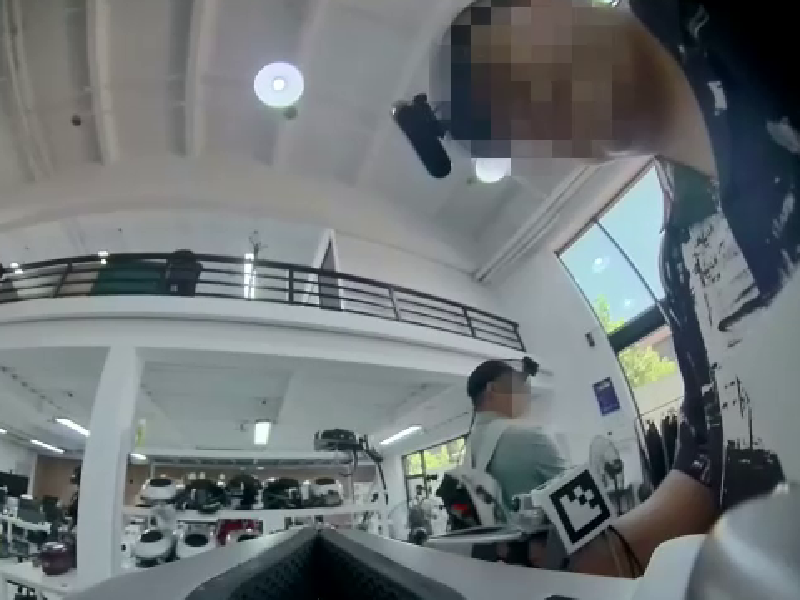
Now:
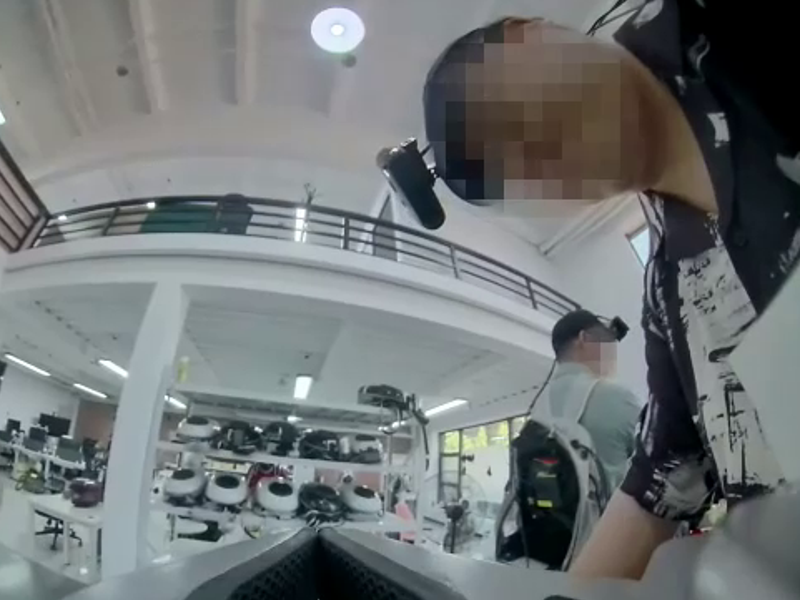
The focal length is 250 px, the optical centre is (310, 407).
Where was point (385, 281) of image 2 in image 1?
[329, 332]
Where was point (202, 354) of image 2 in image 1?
[159, 407]
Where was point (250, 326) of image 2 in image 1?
[205, 379]
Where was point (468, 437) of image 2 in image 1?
[431, 455]
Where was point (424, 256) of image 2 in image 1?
[366, 301]
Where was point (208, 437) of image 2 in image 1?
[173, 498]
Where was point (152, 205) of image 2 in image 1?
[104, 262]
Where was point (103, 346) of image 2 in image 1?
[59, 403]
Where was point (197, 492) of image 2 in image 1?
[167, 553]
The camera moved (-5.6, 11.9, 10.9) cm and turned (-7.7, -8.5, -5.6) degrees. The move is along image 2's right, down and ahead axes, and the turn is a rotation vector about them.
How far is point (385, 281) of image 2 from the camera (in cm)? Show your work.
In image 1: (329, 332)
Lens distortion: too large to triangulate
Depth by eye ≈ 188.7 cm
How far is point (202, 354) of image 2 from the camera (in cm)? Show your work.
In image 1: (159, 407)
Lens distortion: too large to triangulate
Depth by eye ≈ 356.9 cm
